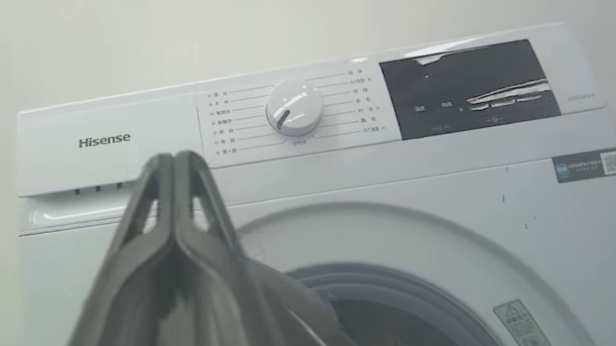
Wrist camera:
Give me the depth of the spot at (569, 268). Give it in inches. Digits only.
20.1
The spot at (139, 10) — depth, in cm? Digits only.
105.1
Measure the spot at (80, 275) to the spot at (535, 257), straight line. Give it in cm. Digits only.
43.1
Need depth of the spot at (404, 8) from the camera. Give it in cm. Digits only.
111.9
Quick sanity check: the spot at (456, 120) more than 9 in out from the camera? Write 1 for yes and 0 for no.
1
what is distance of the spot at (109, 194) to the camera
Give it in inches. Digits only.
18.5
